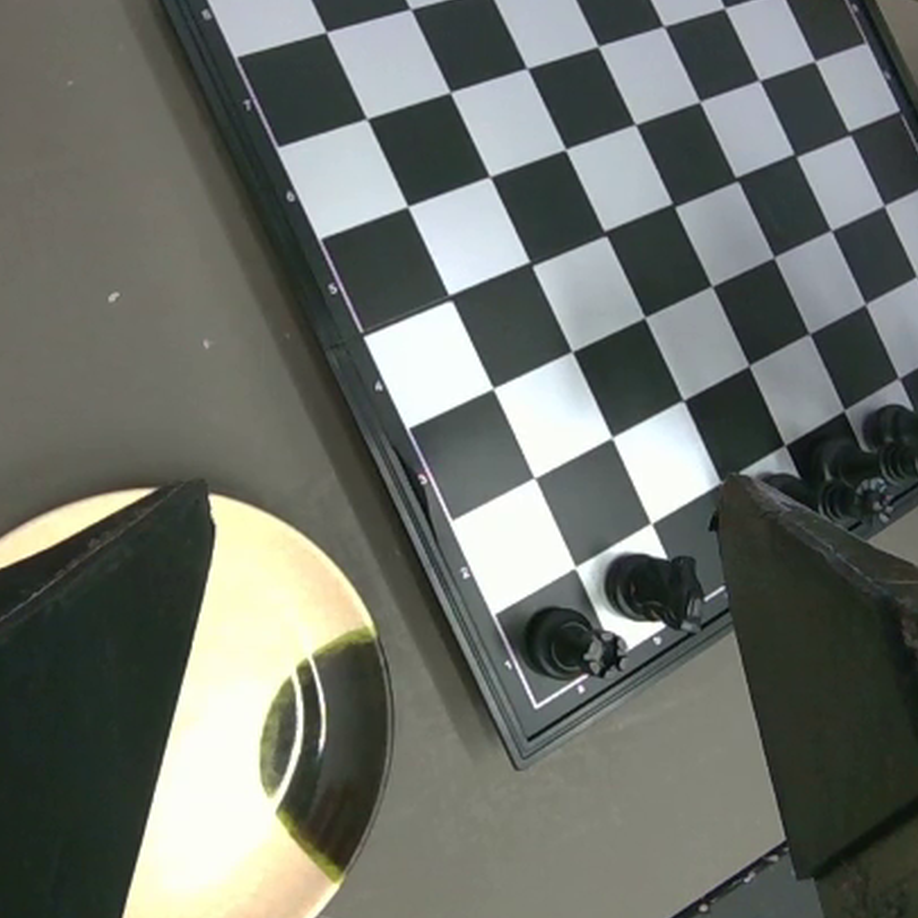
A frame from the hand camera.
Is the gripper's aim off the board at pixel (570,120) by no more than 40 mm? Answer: No.
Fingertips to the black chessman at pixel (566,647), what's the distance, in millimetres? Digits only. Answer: 167
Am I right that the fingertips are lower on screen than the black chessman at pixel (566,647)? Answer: No.
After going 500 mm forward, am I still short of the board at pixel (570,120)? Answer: No.
